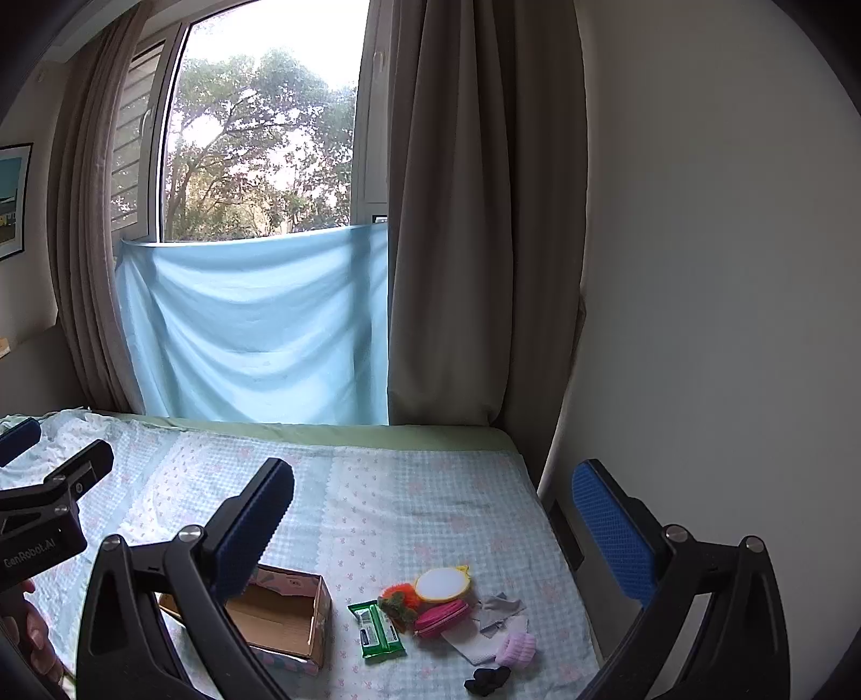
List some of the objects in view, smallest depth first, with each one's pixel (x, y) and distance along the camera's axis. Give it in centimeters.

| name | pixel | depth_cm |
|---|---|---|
| green wipes packet | [380, 640] | 42.2 |
| pink pouch | [439, 618] | 43.7 |
| cardboard box | [283, 615] | 45.1 |
| orange plush toy | [401, 602] | 46.6 |
| gray cloth | [493, 610] | 48.5 |
| light blue cloth | [366, 521] | 69.9 |
| brown curtain | [488, 156] | 73.6 |
| light blue cloth | [292, 328] | 111.9 |

